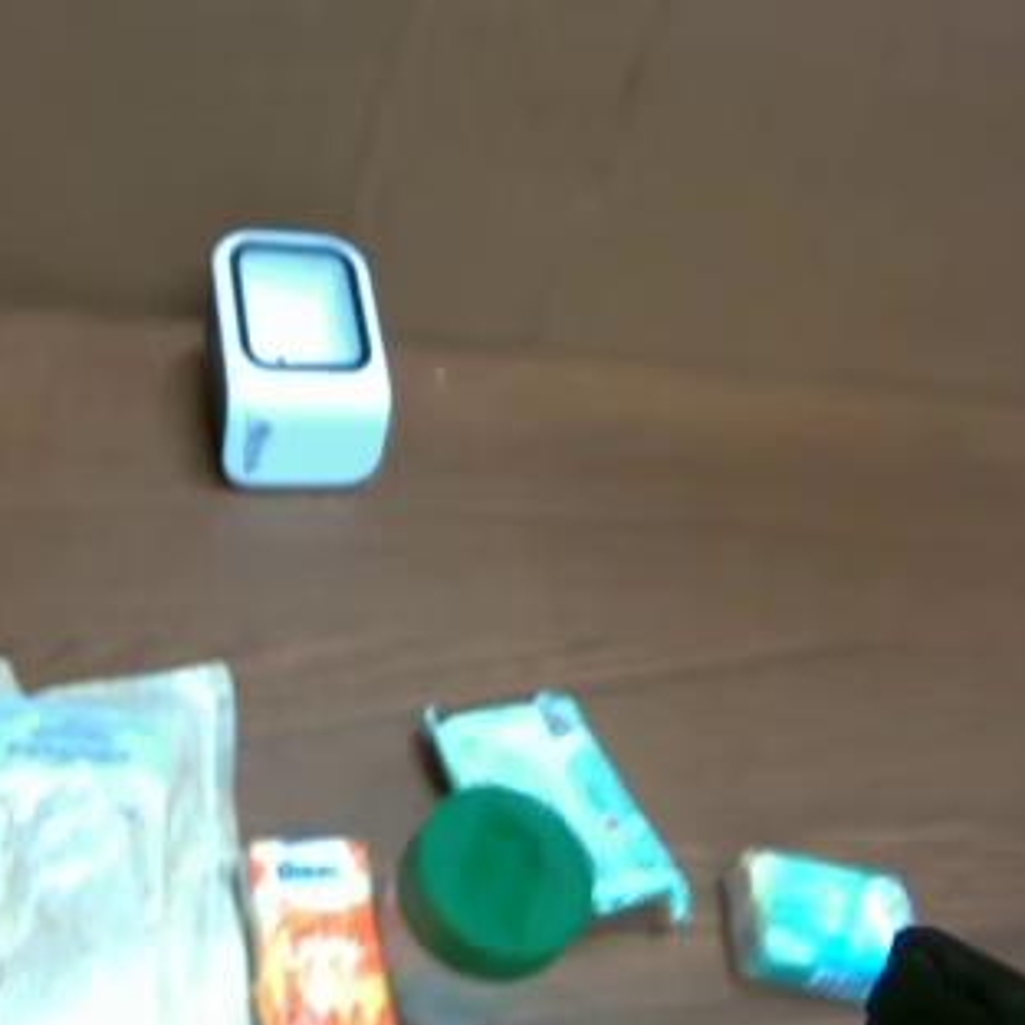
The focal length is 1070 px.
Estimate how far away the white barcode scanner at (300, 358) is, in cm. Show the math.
Actual size ~ 14.0 cm
Edge pixels: (300, 234), (300, 487)
Size in pixels = 487 - 234 = 253 px
Distance = focal length * actual size / size in pixels = 1070 * 14.0 / 253 = 59.2 cm
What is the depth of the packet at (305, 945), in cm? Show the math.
Actual size ~ 4.6 cm
Edge pixels: (257, 948), (379, 941)
Size in pixels = sqrt((379 - 257)**2 + (948 - 941)**2) = 122 px
Distance = focal length * actual size / size in pixels = 1070 * 4.6 / 122 = 40.3 cm
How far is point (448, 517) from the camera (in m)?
0.609
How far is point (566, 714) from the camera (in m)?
0.507
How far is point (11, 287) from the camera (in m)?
0.639
